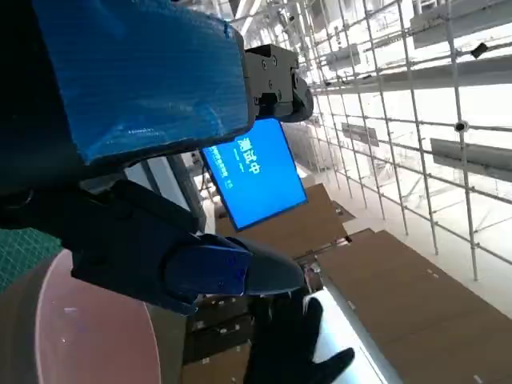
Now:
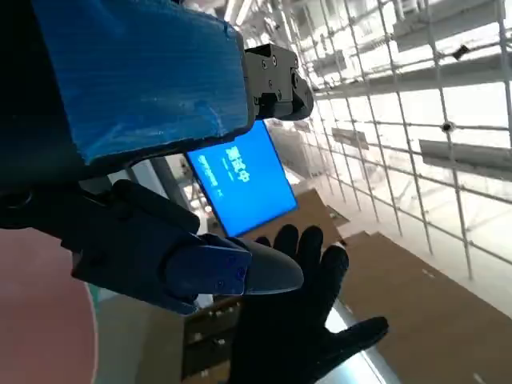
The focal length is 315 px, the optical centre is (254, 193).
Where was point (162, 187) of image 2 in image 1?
[174, 177]
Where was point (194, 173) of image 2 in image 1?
[205, 162]
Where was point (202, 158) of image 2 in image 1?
[213, 149]
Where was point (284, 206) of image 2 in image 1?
[293, 199]
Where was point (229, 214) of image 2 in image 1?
[238, 204]
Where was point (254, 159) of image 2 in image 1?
[265, 151]
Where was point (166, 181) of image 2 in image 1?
[178, 170]
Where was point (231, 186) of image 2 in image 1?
[242, 177]
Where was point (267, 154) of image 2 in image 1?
[279, 146]
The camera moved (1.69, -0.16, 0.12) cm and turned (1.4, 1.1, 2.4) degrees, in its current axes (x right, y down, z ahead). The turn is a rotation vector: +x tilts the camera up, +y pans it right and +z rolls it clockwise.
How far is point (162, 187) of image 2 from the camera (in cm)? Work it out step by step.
Same point in image 1: (174, 177)
Lens distortion: small
Without the rotation = (174, 177) rotated by (-1.4, -1.1, -2.4) degrees = (167, 188)
Parallax in x = 167 - 162 = 5 px, too small to triangulate
Depth ~ 112.4 cm
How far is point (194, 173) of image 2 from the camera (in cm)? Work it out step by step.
Same point in image 1: (205, 162)
Lens distortion: small
Without the rotation = (205, 162) rotated by (-1.4, -1.1, -2.4) degrees = (198, 172)
Parallax in x = 198 - 194 = 4 px, too small to triangulate
Depth ~ 123.7 cm
